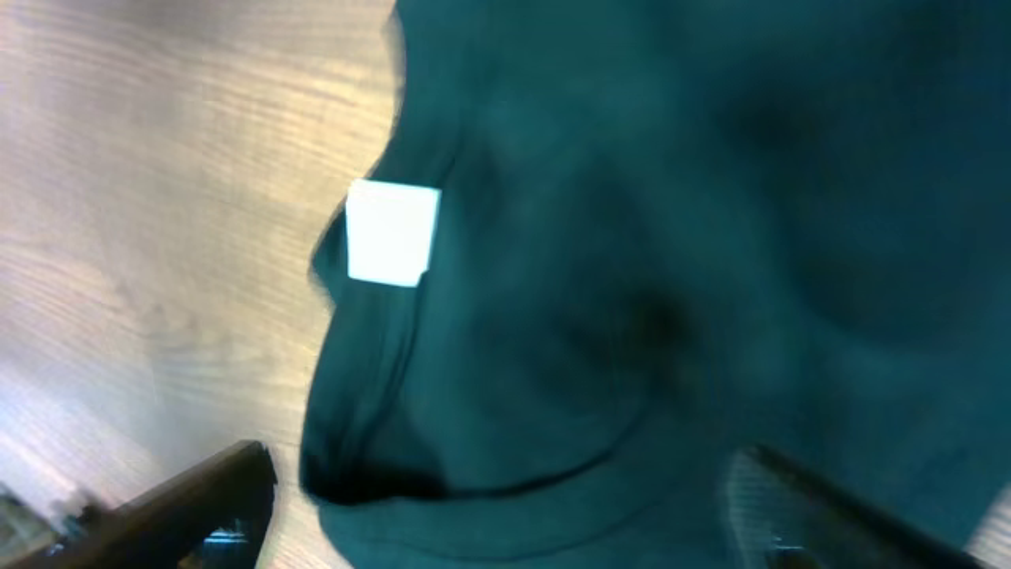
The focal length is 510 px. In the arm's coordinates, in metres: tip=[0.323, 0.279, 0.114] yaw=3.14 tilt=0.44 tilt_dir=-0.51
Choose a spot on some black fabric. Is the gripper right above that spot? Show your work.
Black fabric: pixel (717, 166)
Where the gripper would land: (608, 321)
Offset right in the picture ≈ 0.032 m
Offset up in the picture ≈ 0.056 m
Picture right, in the arm's axes = (cos(yaw), sin(yaw)) = (cos(3.14), sin(3.14)) = (-1.000, 0.002)
Picture up, in the arm's axes = (-sin(yaw), cos(yaw)) = (-0.002, -1.000)
Move = offset right · picture right + offset up · picture up = 0.032 · (-1.000, 0.002) + 0.056 · (-0.002, -1.000) = (-0.032, -0.056) m
New position = tip + move = (0.323, 0.279) + (-0.032, -0.056) = (0.291, 0.223) m
Distance to move = √((-0.032)² + (-0.056)²) = 0.064 m
Lined up (within 0.02 m)? 0.064 ≥ 0.02, so no
